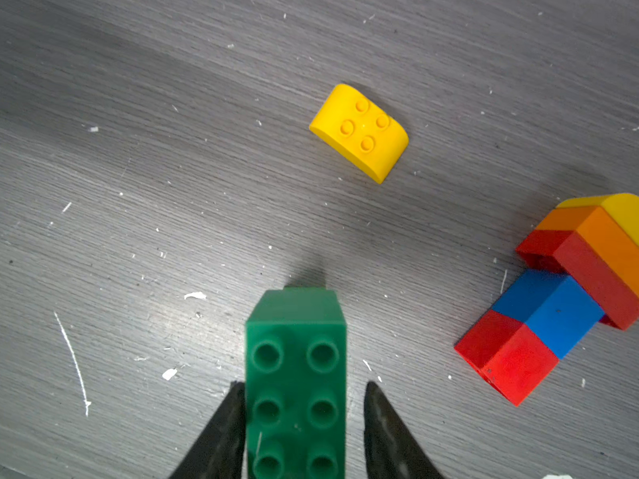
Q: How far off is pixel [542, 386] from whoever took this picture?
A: 19.9 cm
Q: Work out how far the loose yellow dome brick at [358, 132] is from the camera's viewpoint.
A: 17.0 cm
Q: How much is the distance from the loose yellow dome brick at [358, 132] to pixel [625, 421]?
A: 27.1 cm
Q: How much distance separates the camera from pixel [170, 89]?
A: 18.9 cm
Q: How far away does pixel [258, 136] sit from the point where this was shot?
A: 19.0 cm
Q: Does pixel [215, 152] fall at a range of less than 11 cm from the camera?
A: nope
